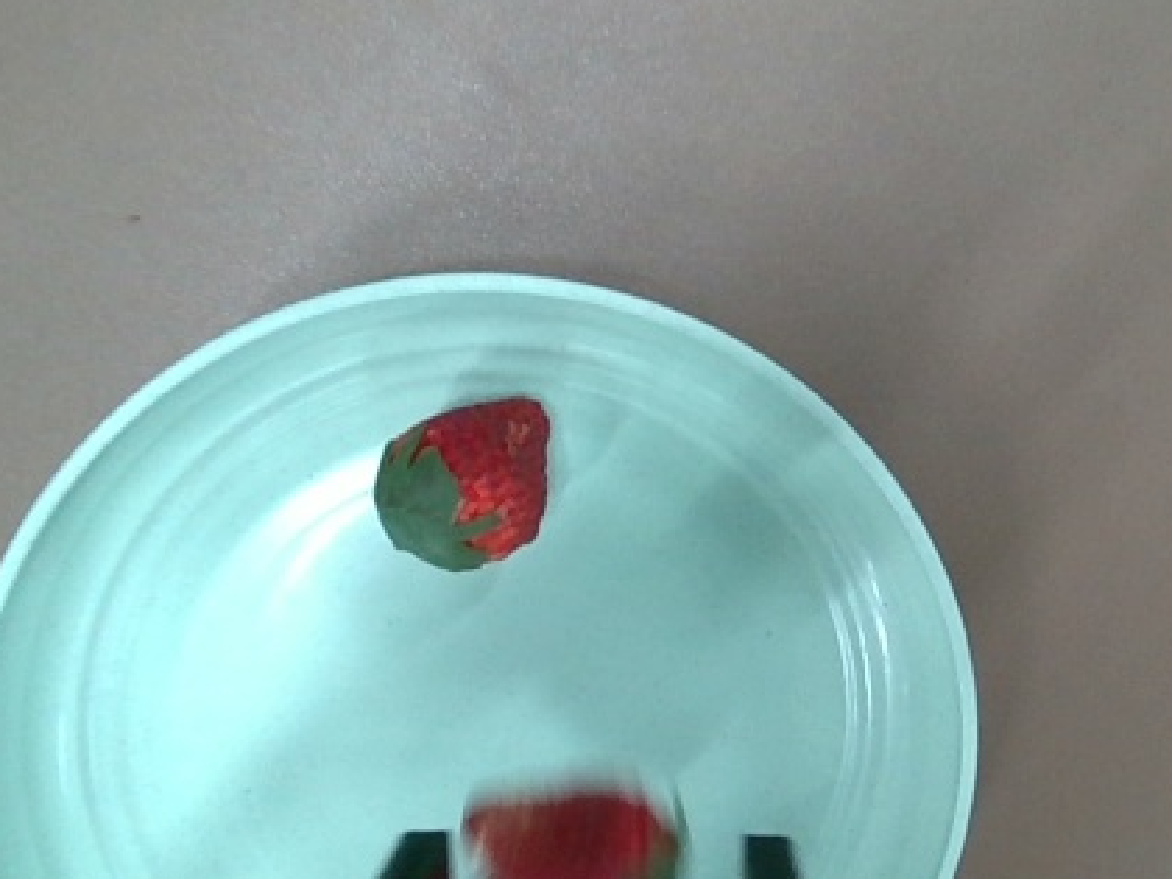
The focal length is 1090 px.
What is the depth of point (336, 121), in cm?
21.3
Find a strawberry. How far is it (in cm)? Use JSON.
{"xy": [464, 478], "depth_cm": 19.5}
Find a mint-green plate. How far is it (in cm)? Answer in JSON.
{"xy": [227, 693], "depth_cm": 22.2}
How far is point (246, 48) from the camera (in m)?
0.21
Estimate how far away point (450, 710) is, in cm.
22.9
